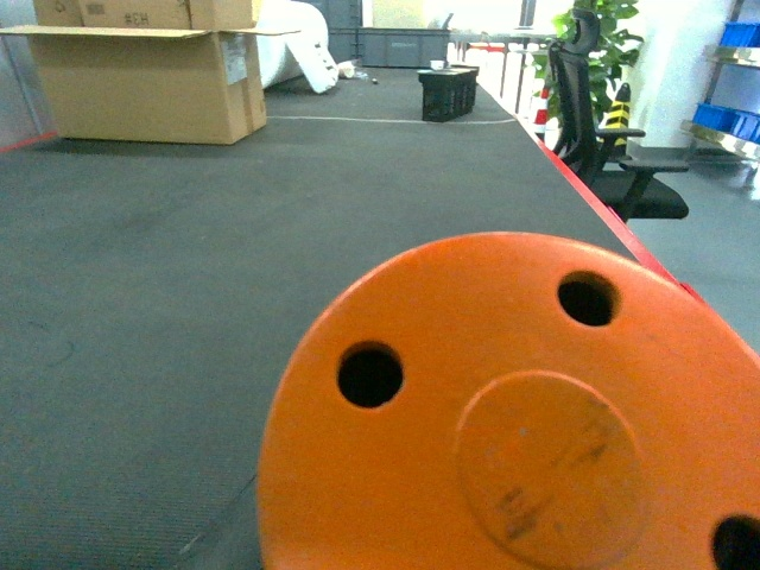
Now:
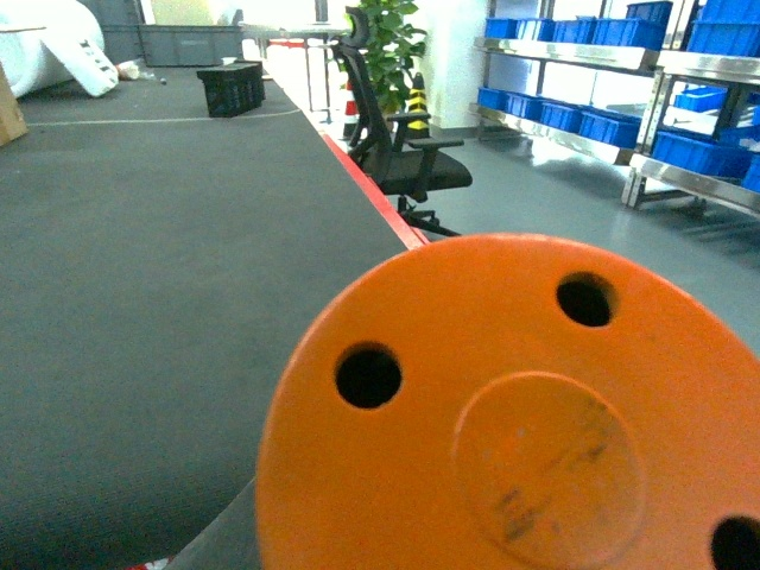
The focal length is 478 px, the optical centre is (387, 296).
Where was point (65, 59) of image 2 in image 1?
[300, 59]
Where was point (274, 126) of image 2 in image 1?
[491, 135]
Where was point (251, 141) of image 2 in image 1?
[467, 150]
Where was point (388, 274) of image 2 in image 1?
moved
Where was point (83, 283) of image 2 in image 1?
[322, 287]
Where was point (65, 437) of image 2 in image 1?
hidden
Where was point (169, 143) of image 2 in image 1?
[387, 144]
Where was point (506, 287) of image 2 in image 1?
moved
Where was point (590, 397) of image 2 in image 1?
on the gripper
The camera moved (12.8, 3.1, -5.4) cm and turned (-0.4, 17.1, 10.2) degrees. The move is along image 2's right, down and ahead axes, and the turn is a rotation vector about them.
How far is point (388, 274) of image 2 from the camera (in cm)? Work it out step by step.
In image 1: it moved, so can't triangulate
Estimated depth ≈ 7.5 cm
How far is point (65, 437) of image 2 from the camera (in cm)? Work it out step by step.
In image 1: hidden, so can't triangulate
Estimated depth ≈ 37.3 cm
